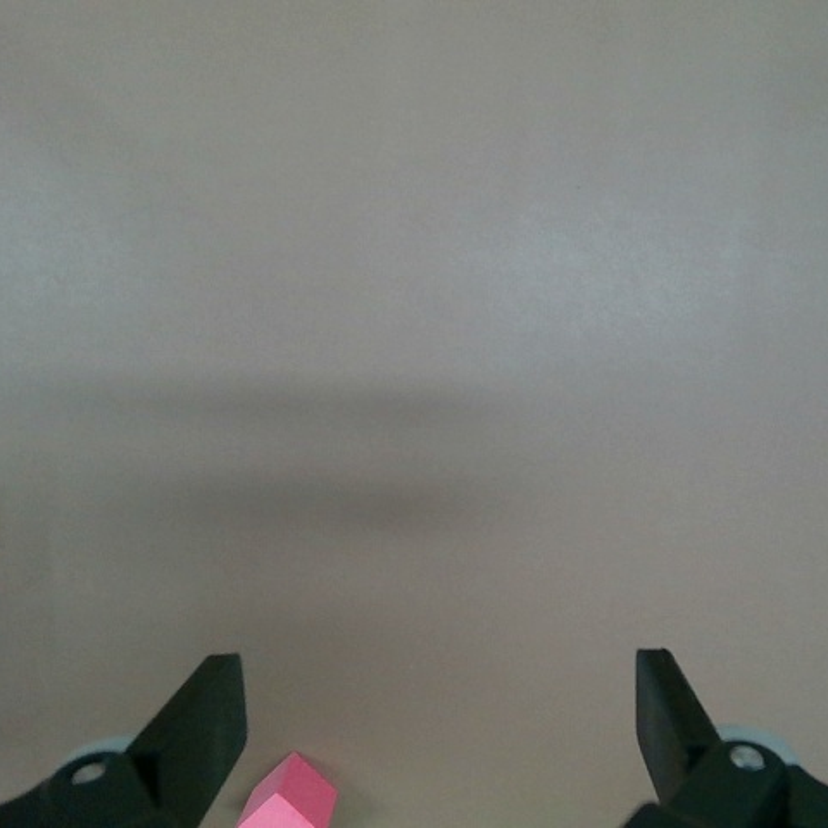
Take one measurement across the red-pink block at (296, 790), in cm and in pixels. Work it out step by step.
Physical span ≈ 7.6 cm
Edges: (254, 790), (335, 790)
Span in the image = 335 − 254 = 81 px
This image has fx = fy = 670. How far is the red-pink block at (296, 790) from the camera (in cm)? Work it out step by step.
Depth = focal length × physical span / span in the image = 670 × 7.6 / 81 = 62.9 cm
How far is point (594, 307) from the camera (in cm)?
58.6
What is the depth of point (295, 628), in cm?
63.0
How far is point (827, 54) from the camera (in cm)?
55.5
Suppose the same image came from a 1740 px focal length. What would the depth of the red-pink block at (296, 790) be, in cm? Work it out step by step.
Depth = focal length × physical span / span in the image = 1740 × 7.6 / 81 = 163.3 cm
